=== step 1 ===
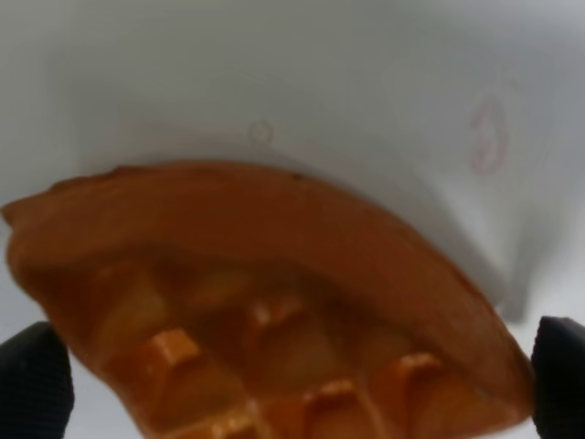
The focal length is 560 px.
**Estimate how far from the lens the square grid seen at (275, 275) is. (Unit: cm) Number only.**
9.0

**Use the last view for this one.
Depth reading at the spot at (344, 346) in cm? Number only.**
9.5

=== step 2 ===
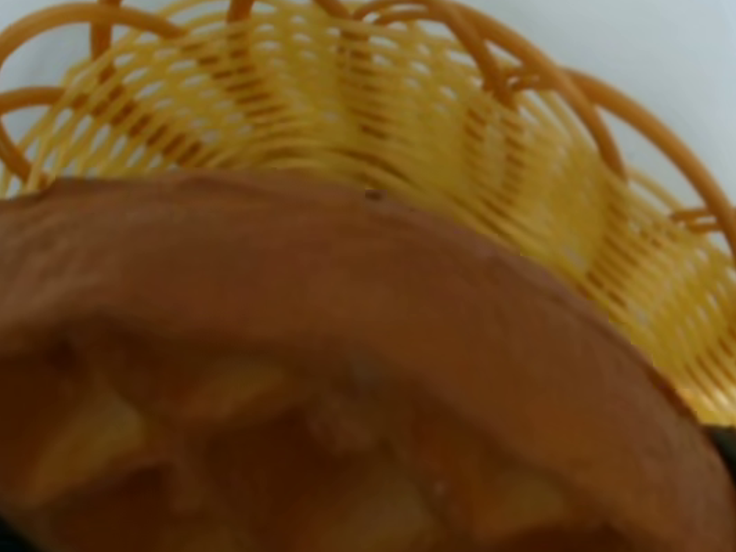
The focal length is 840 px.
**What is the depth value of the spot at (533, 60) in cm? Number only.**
15.8

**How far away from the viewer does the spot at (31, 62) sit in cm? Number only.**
17.5

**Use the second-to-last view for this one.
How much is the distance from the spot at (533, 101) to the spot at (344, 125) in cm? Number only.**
3.3

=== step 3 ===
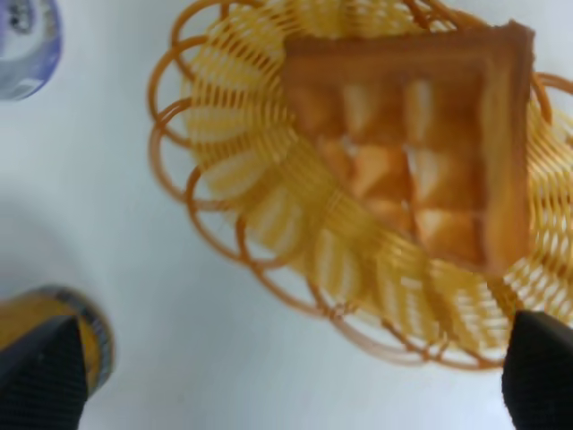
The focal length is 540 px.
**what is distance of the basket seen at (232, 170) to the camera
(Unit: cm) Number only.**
23.5

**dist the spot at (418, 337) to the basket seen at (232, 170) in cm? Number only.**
10.6

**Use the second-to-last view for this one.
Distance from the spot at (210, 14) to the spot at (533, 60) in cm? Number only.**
6.3

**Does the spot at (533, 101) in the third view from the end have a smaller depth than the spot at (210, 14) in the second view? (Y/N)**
Y

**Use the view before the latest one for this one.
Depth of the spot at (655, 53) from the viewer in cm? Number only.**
16.0

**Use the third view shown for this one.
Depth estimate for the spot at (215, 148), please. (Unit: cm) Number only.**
23.5

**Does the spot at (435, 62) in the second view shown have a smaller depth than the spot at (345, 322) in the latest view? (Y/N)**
Y

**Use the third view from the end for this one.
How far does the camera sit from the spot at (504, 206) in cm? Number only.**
10.6

